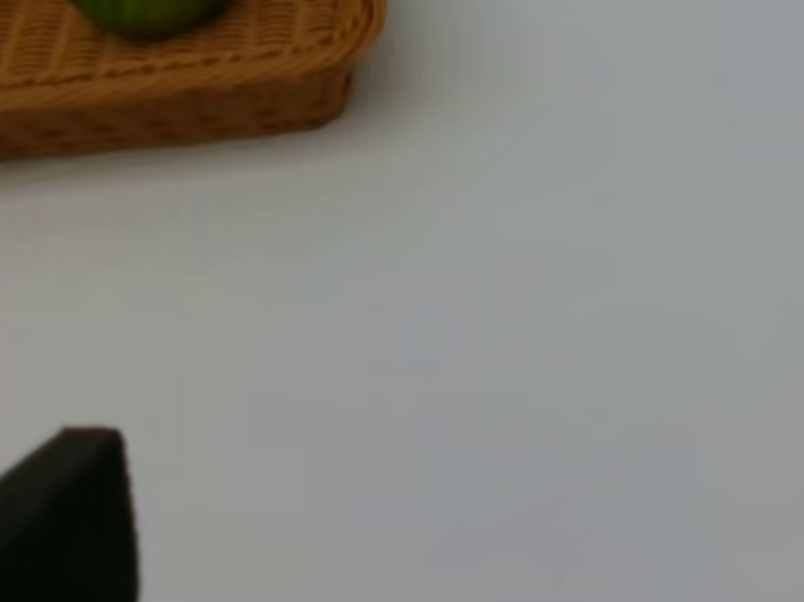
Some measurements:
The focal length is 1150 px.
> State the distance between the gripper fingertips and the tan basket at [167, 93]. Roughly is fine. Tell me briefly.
roughly 397 mm
